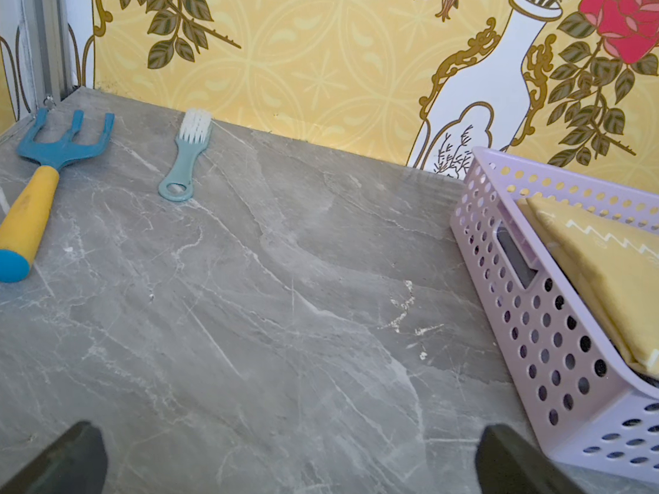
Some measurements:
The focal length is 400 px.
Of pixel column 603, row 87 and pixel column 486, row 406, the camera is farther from pixel column 603, row 87.
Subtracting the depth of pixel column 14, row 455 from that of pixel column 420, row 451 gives 0.07 m.
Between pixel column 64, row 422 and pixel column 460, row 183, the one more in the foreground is pixel column 64, row 422.
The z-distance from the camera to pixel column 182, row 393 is 0.22 m.
